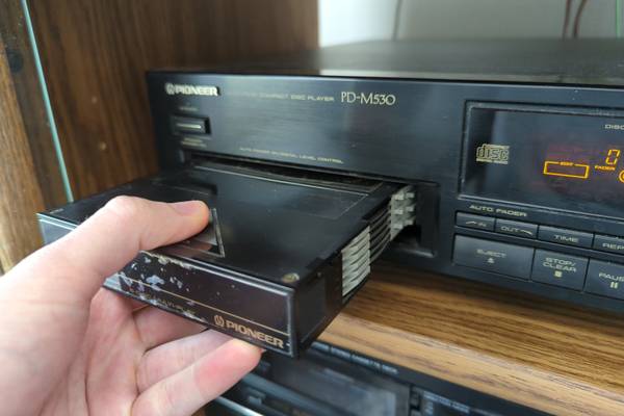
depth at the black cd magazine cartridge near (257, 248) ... 32.7 centimetres.
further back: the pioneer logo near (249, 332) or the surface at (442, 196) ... The surface at (442, 196).
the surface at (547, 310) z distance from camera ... 40.1 centimetres.
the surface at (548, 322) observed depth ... 39.0 centimetres.
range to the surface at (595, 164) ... 35.3 centimetres.
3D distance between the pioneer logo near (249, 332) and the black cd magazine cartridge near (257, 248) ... 3.8 centimetres.
